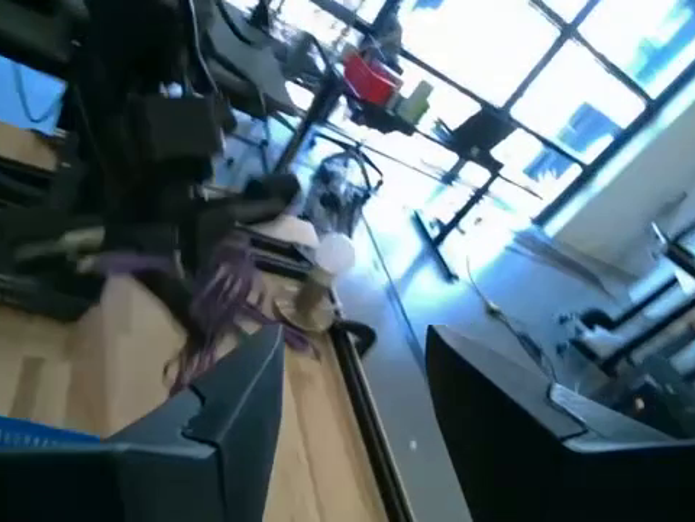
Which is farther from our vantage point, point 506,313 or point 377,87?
point 506,313

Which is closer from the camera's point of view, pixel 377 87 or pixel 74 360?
pixel 74 360

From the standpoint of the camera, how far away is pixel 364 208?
349.5 centimetres

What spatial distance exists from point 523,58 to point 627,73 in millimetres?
1128

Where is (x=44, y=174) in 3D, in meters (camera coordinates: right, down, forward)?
(-0.421, -0.120, 0.621)

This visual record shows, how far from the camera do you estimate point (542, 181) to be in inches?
202.92

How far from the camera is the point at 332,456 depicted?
58.1cm

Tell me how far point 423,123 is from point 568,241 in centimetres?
327.5

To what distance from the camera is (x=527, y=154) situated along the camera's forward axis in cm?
495.2

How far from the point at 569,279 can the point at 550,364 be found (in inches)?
74.84

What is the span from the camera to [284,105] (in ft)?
3.271

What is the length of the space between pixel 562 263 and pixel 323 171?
10.329 ft

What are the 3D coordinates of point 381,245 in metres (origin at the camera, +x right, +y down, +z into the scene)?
(0.227, -0.104, 3.228)

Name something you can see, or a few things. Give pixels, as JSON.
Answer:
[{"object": "cable", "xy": [219, 296]}]

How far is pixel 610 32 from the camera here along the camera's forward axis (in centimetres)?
430.7

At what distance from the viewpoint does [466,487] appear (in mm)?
86

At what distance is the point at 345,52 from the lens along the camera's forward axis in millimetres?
2549

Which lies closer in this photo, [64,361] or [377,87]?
[64,361]
